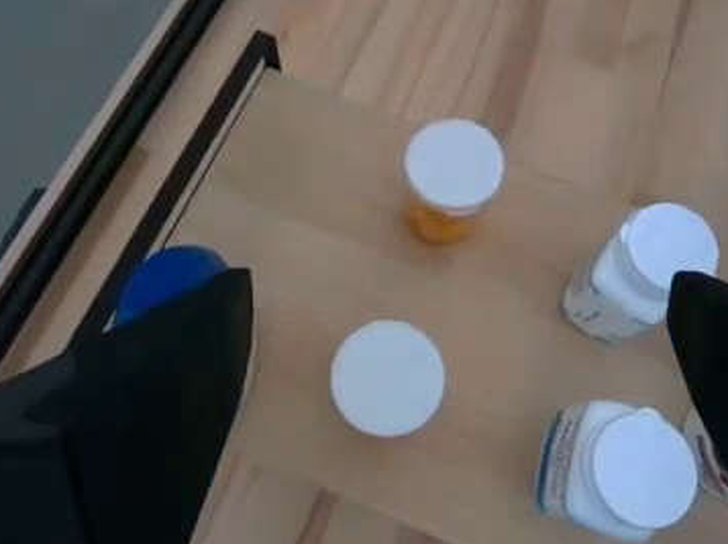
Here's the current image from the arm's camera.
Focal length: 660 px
Sliding a ruler held flat across the picture from its top edge downward, which of the white cap seen at (390, 369) or the wide white bottle seen at (661, 245) does the ruler reach first? -> The wide white bottle
To wedge a folded napkin into the gap between the wide white bottle seen at (661, 245) and the white cap seen at (390, 369), which side of the wide white bottle seen at (661, 245) should it go against, from the camera's view: left or right? -> Left
Which of the gripper's sides, left or right, faces the wide white bottle seen at (661, 245) from the wrist camera's view? -> Right
